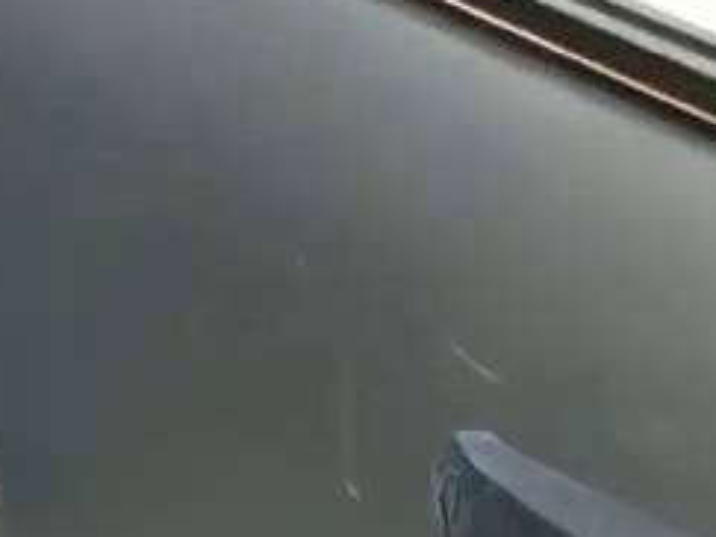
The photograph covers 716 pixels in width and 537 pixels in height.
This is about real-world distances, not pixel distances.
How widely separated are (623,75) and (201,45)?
0.172 meters

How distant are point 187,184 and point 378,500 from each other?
0.494ft

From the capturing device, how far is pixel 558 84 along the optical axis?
1.339ft

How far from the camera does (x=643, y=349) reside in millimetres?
356

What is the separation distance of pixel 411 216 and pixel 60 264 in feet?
0.461

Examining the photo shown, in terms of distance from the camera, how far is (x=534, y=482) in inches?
3.70

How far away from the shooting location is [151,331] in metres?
0.362

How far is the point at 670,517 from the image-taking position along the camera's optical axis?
33.0 cm

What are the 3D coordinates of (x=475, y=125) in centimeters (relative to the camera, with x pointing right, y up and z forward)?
(4.4, 5.6, 40.1)

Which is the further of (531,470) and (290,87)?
(290,87)

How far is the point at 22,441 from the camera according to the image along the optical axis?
34.2 centimetres

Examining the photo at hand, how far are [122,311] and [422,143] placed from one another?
13.7 centimetres

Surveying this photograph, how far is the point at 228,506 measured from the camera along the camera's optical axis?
0.331 meters

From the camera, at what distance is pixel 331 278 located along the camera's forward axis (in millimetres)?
371

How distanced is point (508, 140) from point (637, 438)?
125 millimetres

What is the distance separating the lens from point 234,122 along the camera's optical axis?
1.333 ft

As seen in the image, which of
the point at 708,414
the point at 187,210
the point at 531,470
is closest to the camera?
the point at 531,470

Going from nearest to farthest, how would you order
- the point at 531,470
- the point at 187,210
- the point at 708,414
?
the point at 531,470
the point at 708,414
the point at 187,210

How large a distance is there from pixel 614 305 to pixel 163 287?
0.539 ft

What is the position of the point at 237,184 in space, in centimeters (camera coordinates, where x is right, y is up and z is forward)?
(-5.0, 3.4, 39.2)

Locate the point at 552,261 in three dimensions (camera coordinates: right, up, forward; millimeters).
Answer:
(68, 2, 372)

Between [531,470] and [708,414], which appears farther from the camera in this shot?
[708,414]
